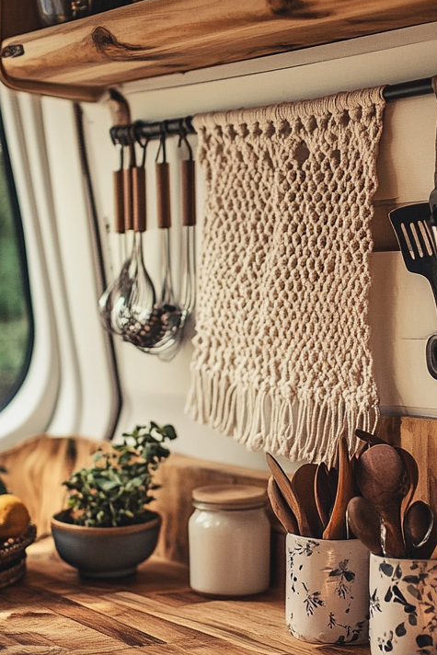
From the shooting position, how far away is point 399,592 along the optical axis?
1294mm

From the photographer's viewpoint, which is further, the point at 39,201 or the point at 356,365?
the point at 39,201

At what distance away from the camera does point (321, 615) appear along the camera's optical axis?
4.62 feet

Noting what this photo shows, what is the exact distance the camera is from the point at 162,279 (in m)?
1.96

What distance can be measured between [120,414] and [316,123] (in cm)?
76

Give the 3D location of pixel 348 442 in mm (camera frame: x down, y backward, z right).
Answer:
(164, -1559, 186)

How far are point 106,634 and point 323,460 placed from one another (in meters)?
0.40

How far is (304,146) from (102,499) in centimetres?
64

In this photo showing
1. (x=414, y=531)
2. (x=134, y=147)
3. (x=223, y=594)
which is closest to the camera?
(x=414, y=531)

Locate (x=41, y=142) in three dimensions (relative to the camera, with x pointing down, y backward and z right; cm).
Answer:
(-37, -219, -35)

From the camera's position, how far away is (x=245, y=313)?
5.65ft

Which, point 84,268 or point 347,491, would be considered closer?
point 347,491

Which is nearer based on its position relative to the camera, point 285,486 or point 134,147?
point 285,486

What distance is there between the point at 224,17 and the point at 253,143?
37cm

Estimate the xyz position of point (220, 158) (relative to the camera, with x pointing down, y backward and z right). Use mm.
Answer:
(-270, -1761, 3)

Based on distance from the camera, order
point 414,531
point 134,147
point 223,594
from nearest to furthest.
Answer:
point 414,531 → point 223,594 → point 134,147

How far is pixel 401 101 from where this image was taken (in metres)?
1.51

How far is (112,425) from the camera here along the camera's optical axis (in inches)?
83.0

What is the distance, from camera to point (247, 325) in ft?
5.63

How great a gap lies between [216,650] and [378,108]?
2.49ft

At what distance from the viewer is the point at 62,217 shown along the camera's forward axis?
220 centimetres

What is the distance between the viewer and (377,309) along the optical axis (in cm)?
156

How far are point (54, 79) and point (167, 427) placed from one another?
1.98 feet
